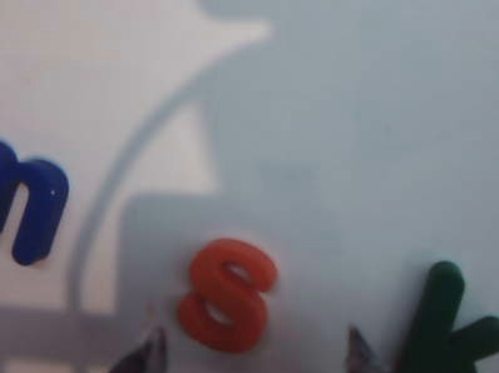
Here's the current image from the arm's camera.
[INFO] depth to the orange-red letter: 12cm.
